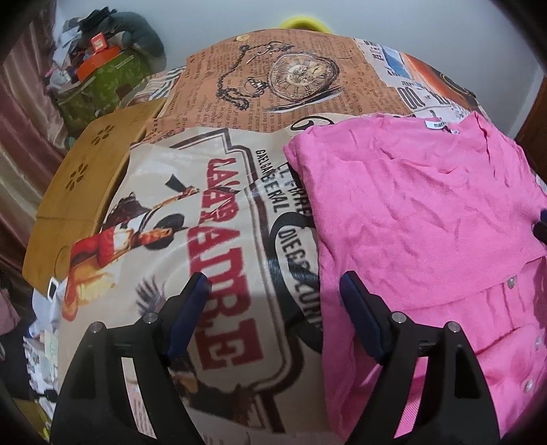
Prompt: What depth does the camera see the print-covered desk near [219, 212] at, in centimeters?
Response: 17.3

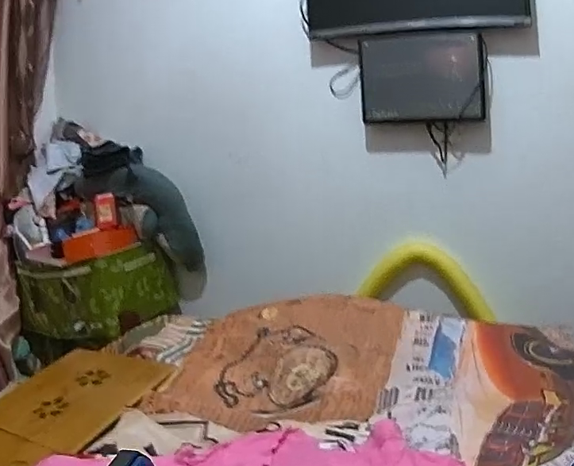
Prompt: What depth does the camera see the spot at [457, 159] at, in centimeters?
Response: 152.3

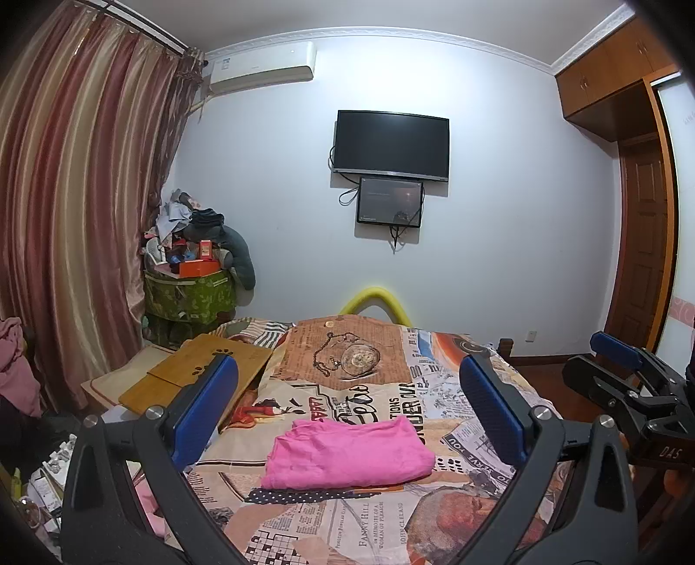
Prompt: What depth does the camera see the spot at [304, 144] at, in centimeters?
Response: 162.3

